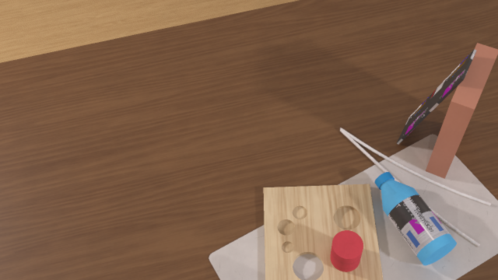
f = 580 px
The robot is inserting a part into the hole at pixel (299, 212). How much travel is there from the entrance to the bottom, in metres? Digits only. 0.004
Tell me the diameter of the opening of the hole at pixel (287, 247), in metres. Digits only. 0.019
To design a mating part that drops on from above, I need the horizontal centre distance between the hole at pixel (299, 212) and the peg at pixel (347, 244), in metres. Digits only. 0.104
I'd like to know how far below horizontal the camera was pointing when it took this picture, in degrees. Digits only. 56
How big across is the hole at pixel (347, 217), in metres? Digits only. 0.044
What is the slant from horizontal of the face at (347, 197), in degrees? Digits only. 0
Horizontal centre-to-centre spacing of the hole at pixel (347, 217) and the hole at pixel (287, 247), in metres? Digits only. 0.109
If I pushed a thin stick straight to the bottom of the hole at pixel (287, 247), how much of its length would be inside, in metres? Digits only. 0.003
